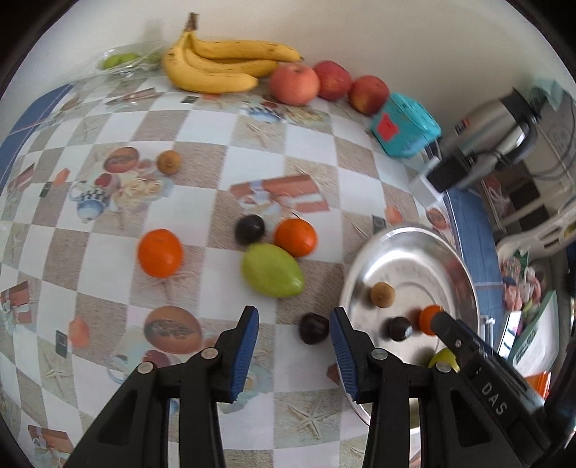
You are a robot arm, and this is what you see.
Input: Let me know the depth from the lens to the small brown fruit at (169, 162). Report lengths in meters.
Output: 0.179m
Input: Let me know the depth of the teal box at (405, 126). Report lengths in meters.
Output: 0.245m
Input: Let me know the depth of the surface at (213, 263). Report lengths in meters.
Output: 0.184m
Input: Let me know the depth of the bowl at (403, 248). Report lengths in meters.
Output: 0.235m
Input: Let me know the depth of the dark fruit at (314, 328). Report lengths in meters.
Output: 0.171m
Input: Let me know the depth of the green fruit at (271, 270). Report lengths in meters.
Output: 0.161m
